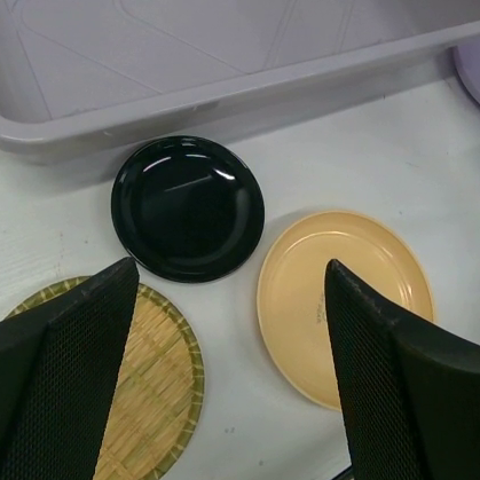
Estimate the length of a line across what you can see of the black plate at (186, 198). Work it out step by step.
Physical size ≈ 14.9 cm
Opposite edges: (132, 154), (242, 264)
Apparent size = √((242 - 132)² + (264 - 154)²) = 156 px
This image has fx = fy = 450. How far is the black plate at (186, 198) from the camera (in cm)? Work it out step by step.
Depth = focal length · physical size / apparent size = 450 · 14.9 / 156 = 43.0 cm
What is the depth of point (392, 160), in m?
0.554
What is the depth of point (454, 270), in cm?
52.9
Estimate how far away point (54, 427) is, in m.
0.086
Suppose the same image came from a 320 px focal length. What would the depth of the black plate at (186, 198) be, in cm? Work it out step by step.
Depth = focal length · physical size / apparent size = 320 · 14.9 / 156 = 30.6 cm
